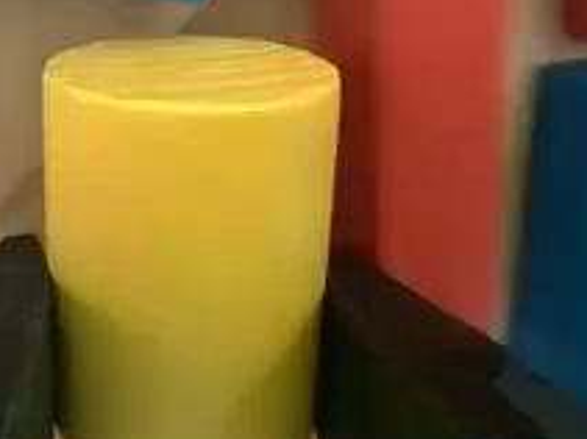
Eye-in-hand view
The depth of the surface at [343, 156] is 11.0 cm.
Checking the surface at [563, 162] against the surface at [538, 415], the one with less depth is the surface at [538, 415].
Measured from the camera, the surface at [173, 70] is 8.7 cm away.
In this photo, of the surface at [18, 365] and the surface at [54, 43], the one closer to the camera is the surface at [18, 365].
The surface at [137, 109] sits 7.7 cm from the camera.
The vector from the surface at [343, 156] to the surface at [538, 415] has a length of 4.4 cm.
